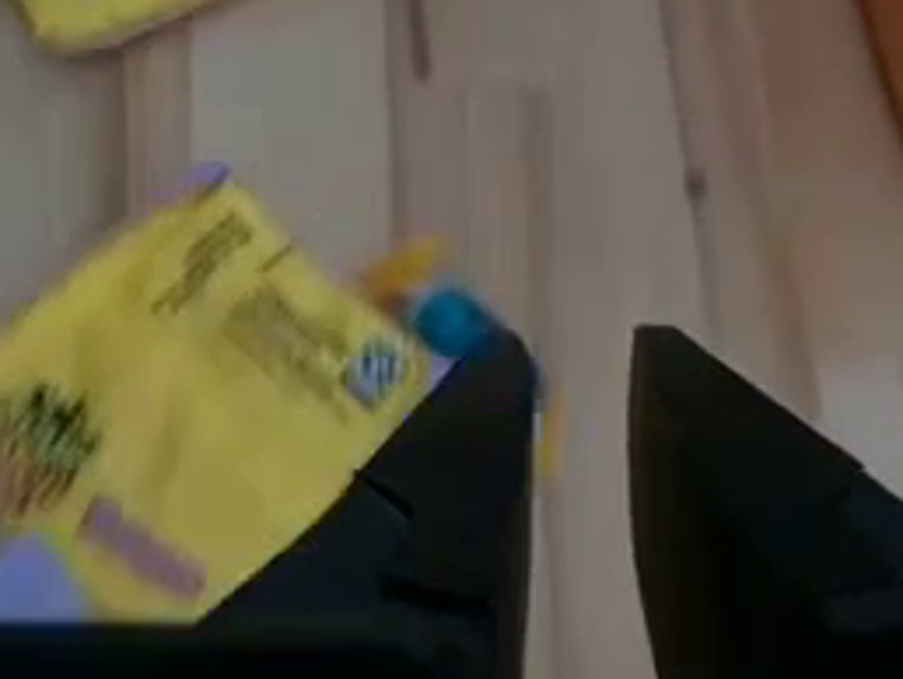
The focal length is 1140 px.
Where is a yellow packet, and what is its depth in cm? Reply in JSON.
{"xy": [162, 421], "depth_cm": 20.9}
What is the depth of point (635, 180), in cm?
26.4
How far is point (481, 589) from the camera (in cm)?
6.1
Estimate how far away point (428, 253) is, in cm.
24.5
